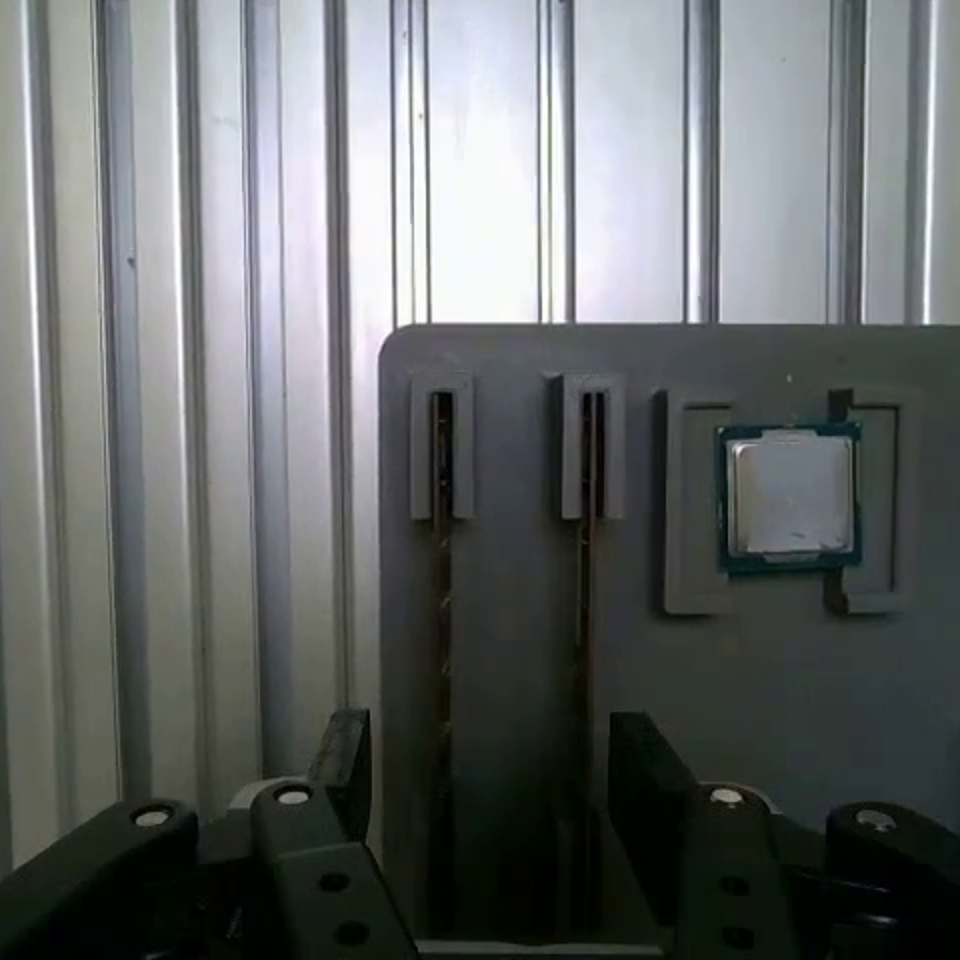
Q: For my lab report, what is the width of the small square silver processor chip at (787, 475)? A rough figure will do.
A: I'd put it at 3 cm.
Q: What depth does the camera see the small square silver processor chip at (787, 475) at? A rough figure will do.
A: Around 20 cm.
